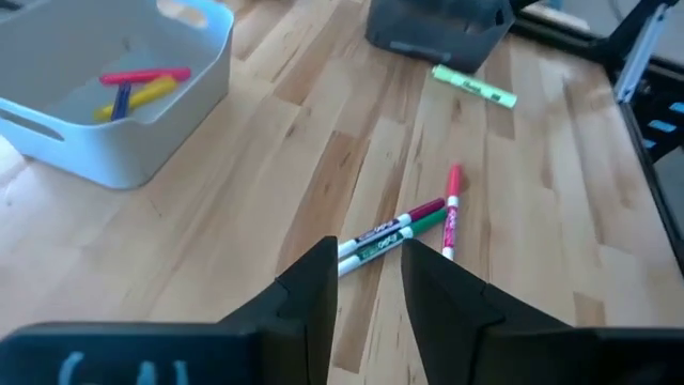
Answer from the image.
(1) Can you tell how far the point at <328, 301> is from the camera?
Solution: ~79 mm.
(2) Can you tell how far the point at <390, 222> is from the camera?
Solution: ~316 mm.
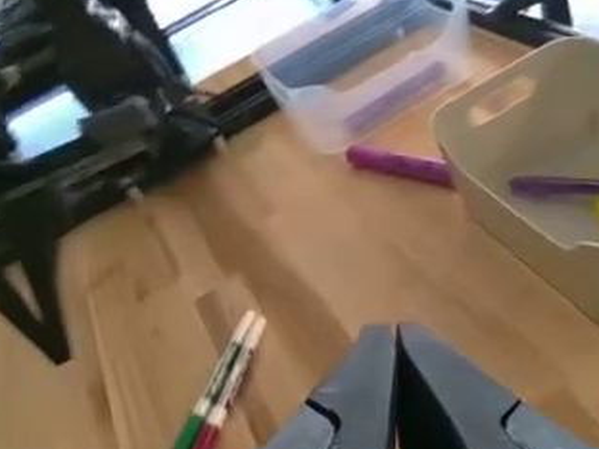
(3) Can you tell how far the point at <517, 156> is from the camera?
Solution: ~478 mm.
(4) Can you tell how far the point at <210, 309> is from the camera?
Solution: ~509 mm.
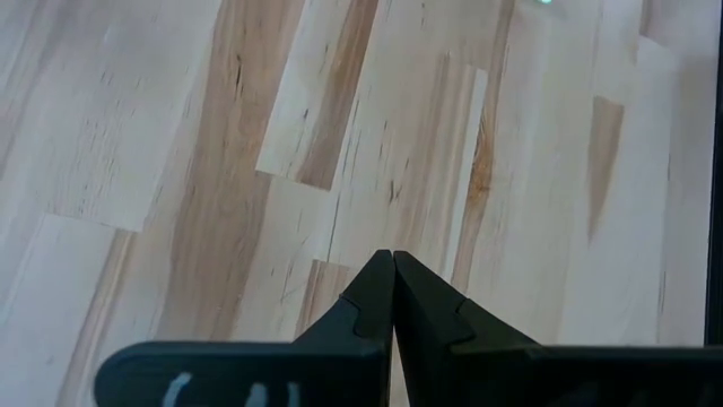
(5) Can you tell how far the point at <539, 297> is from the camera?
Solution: ~246 mm.
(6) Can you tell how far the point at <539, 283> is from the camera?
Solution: ~247 mm.
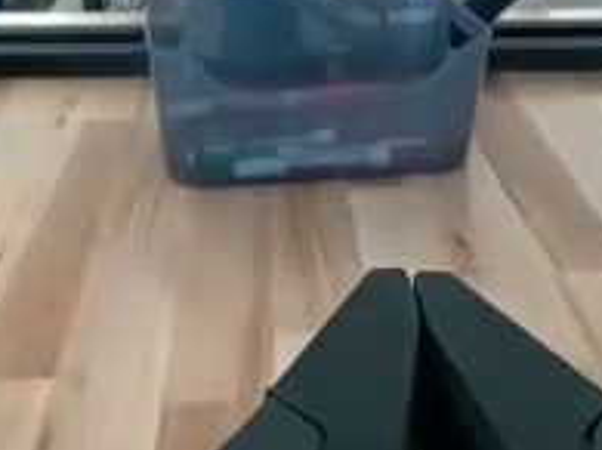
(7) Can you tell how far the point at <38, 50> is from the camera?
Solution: ~745 mm.
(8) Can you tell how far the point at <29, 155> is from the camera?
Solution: ~608 mm.
